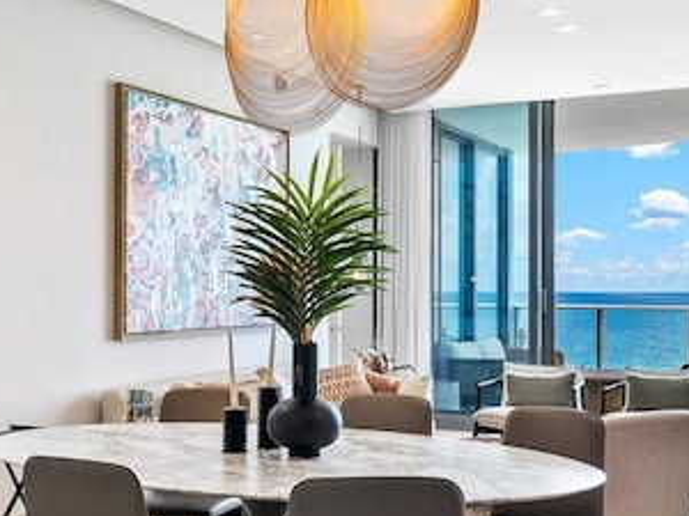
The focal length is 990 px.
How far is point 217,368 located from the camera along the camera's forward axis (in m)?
6.44

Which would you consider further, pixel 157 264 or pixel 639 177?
pixel 639 177

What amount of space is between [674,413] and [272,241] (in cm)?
201

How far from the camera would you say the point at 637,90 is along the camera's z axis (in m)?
7.64

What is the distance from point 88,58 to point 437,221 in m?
4.11

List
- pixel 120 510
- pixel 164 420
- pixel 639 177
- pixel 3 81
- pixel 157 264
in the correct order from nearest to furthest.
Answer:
pixel 120 510, pixel 164 420, pixel 3 81, pixel 157 264, pixel 639 177

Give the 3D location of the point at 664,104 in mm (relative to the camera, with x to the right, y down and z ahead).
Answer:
(3042, -1455, 9369)

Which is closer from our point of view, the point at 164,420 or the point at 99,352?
the point at 164,420

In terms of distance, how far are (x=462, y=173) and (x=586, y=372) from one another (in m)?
2.44

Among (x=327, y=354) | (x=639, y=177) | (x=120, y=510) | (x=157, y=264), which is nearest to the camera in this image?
(x=120, y=510)

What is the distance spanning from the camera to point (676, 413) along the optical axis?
403cm

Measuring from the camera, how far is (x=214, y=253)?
6322mm

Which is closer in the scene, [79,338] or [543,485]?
[543,485]

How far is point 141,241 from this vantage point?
18.7 ft

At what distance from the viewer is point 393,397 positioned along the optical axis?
379 cm

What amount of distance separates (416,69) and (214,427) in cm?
149

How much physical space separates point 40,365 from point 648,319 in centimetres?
653

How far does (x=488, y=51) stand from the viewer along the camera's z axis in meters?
6.45

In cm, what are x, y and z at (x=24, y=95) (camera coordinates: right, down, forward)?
(-159, -80, 497)

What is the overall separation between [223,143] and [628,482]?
11.6 ft

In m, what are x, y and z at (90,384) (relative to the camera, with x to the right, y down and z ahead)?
(-1.38, 0.69, 5.37)

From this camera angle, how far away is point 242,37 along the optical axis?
335 cm

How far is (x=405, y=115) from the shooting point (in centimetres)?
876
